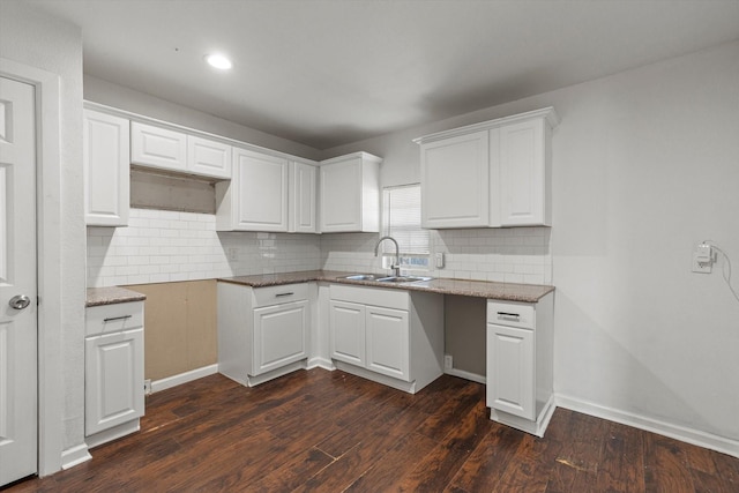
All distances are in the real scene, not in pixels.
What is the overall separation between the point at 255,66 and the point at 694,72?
2941mm

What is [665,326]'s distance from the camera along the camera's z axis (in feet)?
7.79

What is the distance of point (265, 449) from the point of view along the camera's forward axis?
2.15 metres

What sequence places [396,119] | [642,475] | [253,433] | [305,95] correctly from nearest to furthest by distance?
[642,475] → [253,433] → [305,95] → [396,119]

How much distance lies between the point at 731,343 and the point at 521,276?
1.30 m

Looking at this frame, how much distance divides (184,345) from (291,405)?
3.97ft

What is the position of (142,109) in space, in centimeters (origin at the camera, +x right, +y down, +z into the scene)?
(-189, -115, 292)

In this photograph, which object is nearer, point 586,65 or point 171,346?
point 586,65

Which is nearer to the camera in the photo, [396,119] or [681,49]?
[681,49]

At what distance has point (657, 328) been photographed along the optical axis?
2400 millimetres

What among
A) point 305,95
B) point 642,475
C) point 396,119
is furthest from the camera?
point 396,119

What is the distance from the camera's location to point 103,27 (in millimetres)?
2041

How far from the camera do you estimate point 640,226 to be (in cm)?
246

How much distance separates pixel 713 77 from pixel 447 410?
9.35ft

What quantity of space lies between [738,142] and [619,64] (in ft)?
2.84

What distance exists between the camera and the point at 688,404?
7.50 feet

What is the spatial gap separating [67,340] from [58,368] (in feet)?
0.51

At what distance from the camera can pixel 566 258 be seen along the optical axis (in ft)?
9.07

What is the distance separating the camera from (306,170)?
13.1 ft

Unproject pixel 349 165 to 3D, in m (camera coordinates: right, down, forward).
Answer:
(-0.22, -0.89, 3.84)

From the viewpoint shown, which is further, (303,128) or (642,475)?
(303,128)

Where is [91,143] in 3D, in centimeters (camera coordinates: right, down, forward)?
(-188, -69, 236)

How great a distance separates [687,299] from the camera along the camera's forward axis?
230 cm
